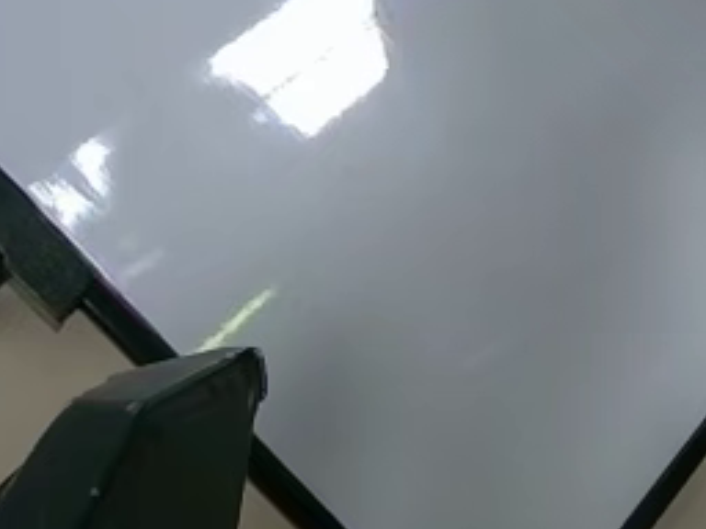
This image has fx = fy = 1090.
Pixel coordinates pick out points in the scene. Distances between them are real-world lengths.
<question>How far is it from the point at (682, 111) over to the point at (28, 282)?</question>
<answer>11.3 cm</answer>
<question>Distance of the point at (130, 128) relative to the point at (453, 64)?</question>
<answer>5.3 cm</answer>
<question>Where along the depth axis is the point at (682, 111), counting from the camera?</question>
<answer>19.1 cm</answer>
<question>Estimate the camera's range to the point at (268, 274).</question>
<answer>15.9 cm</answer>
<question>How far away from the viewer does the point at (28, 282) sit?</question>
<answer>14.8 cm</answer>
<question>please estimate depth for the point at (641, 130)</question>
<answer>18.7 cm</answer>
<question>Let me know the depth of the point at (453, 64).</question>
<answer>17.8 cm</answer>
